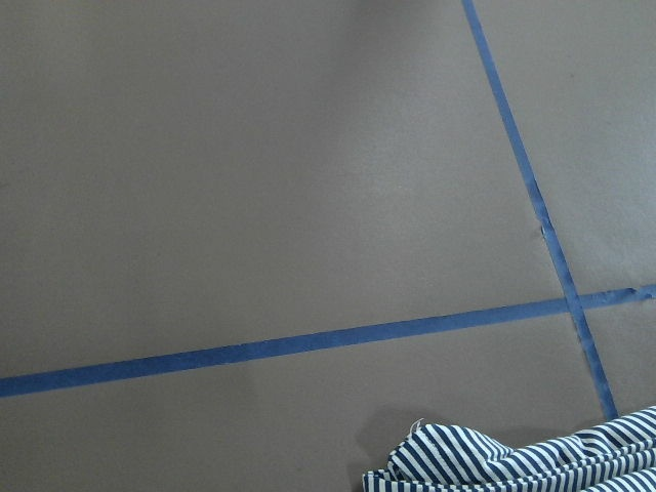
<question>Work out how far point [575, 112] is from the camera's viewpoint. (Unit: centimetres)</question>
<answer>approximately 38.6cm</answer>
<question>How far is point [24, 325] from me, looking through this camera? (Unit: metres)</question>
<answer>approximately 0.265m</answer>
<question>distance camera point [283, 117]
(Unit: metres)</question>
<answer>approximately 0.340m</answer>
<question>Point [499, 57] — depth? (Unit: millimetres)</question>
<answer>approximately 393mm</answer>
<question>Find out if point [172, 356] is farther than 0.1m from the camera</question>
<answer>yes</answer>
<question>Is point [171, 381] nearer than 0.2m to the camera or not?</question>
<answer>no</answer>
